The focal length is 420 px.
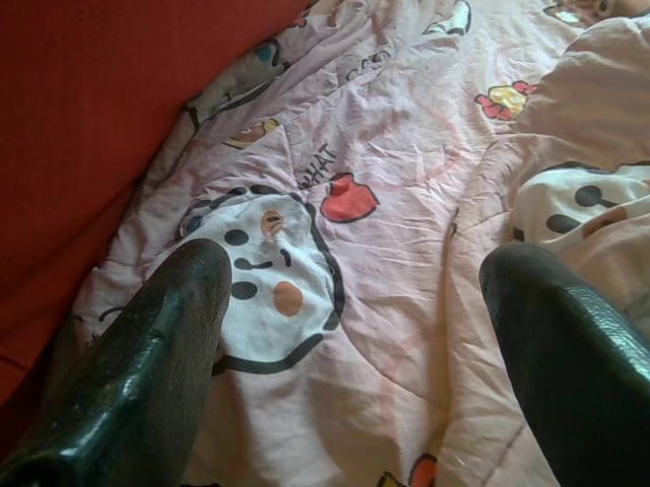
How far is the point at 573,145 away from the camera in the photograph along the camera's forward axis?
392 mm

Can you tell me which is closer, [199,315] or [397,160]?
[199,315]

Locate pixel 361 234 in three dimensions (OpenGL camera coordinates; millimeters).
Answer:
(33, 7, -389)

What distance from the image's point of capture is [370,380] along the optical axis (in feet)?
0.985

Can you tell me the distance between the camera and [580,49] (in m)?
0.394

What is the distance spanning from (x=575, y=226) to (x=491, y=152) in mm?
154

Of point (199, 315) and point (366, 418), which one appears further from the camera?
point (366, 418)

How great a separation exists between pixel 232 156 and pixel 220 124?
0.092m

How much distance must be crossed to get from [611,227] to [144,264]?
37.8cm

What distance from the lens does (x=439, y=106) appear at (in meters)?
0.505

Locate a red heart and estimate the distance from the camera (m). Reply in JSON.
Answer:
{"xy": [347, 199], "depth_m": 0.414}

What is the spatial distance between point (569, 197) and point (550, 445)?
285 millimetres

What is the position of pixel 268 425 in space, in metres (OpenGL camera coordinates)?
(-0.041, -0.130, -0.291)

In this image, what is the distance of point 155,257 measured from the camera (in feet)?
1.260

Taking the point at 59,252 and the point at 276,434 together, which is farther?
the point at 59,252

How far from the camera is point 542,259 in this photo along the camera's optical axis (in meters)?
0.085

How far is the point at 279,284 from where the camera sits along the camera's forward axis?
0.345 metres

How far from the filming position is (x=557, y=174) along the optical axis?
0.332 metres
